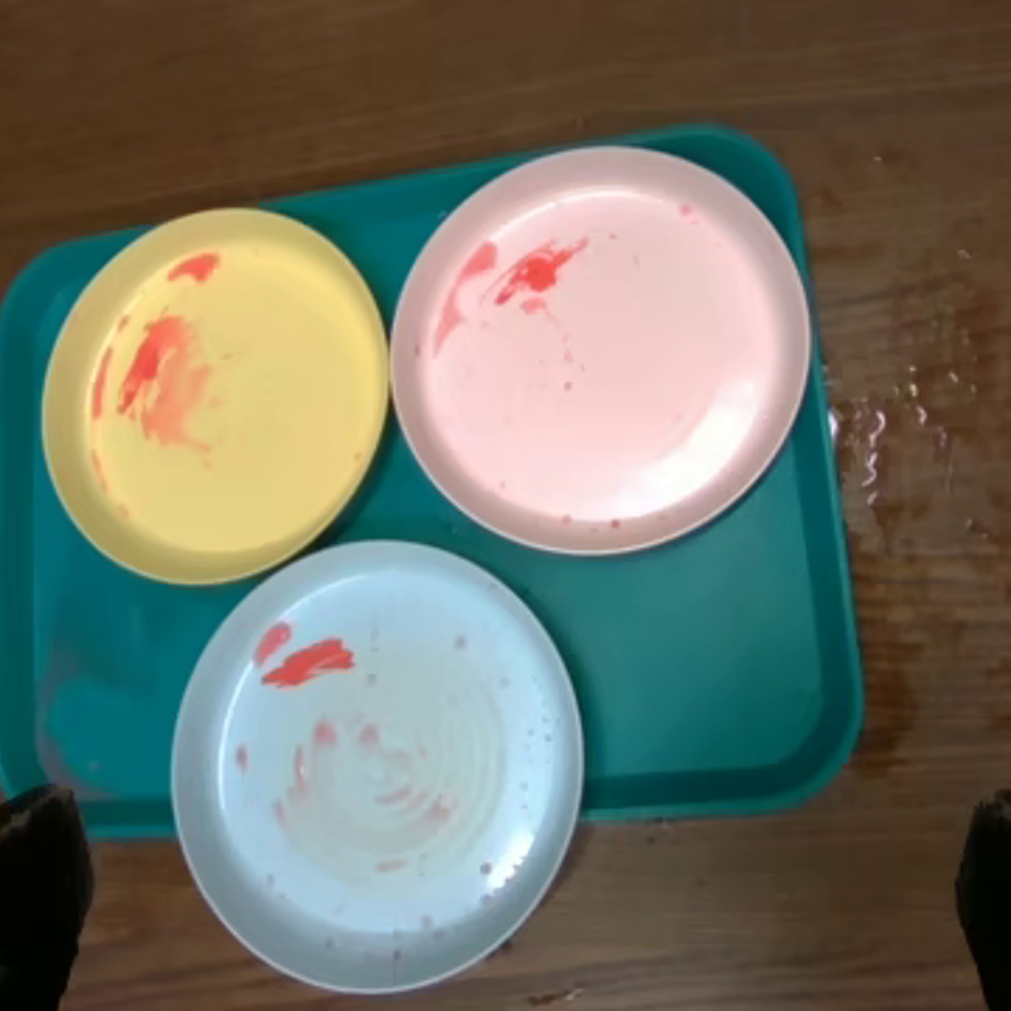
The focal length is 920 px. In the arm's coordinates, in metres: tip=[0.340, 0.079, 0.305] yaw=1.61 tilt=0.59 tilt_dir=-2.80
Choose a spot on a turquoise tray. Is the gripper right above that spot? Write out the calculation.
Turquoise tray: at (700, 627)
Where the gripper would land: (659, 673)
Offset right in the picture ~ 0.018 m
Offset up in the picture ~ 0.020 m
Picture right, in the arm's axes = (cos(yaw), sin(yaw)) = (cos(1.61), sin(1.61)) = (-0.039, 0.999)
Picture up, in the arm's axes = (-sin(yaw), cos(yaw)) = (-0.999, -0.039)
Move = offset right * picture right + offset up * picture up = 0.018 * (-0.039, 0.999) + 0.020 * (-0.999, -0.039) = (-0.021, 0.017) m
Target = tip + move = (0.340, 0.079) + (-0.021, 0.017) = (0.319, 0.096) m
Length of the move = sqrt((-0.021)**2 + 0.017**2) = 0.027 m
Lined up (within 0.02 m)? 0.027 >= 0.02, so no
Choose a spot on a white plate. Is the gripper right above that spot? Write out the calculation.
White plate: at (374, 745)
Where the gripper would land: (659, 673)
Offset right in the picture ~ -0.125 m
Offset up in the picture ~ -0.033 m
Picture right, in the arm's axes = (cos(yaw), sin(yaw)) = (cos(1.61), sin(1.61)) = (-0.039, 0.999)
Picture up, in the arm's axes = (-sin(yaw), cos(yaw)) = (-0.999, -0.039)
Move = offset right * picture right + offset up * picture up = -0.125 * (-0.039, 0.999) + (-0.033) * (-0.999, -0.039) = (0.038, -0.124) m
Target = tip + move = (0.340, 0.079) + (0.038, -0.124) = (0.378, -0.045) m
Length of the move = sqrt(0.038**2 + (-0.124)**2) = 0.130 m
Lined up (within 0.02 m)? 0.130 >= 0.02, so no
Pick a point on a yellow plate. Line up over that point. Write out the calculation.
Yellow plate: at (212, 394)
Where the gripper would land: (659, 673)
Offset right in the picture ~ -0.220 m
Offset up in the picture ~ 0.134 m
Picture right, in the arm's axes = (cos(yaw), sin(yaw)) = (cos(1.61), sin(1.61)) = (-0.039, 0.999)
Picture up, in the arm's axes = (-sin(yaw), cos(yaw)) = (-0.999, -0.039)
Move = offset right * picture right + offset up * picture up = -0.220 * (-0.039, 0.999) + 0.134 * (-0.999, -0.039) = (-0.125, -0.225) m
Target = tip + move = (0.340, 0.079) + (-0.125, -0.225) = (0.215, -0.146) m
Length of the move = sqrt((-0.125)**2 + (-0.225)**2) = 0.257 m
Already lined up (within 0.02 m)? 0.257 >= 0.02, so no
